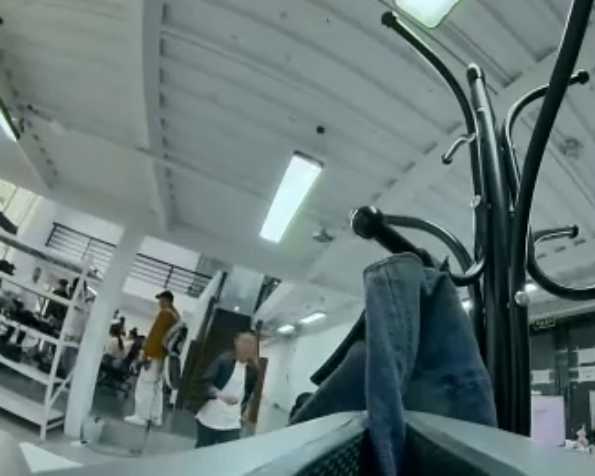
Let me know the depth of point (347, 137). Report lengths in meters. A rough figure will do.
2.01 meters from the camera.
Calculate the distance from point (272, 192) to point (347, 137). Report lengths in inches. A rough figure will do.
Best guess: 43 inches.
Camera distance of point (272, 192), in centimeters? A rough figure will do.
The depth is 287 centimeters.
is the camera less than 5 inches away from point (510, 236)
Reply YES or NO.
NO
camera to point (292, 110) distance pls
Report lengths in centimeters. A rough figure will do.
I'd estimate 195 centimeters.
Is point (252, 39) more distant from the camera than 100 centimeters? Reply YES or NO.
YES
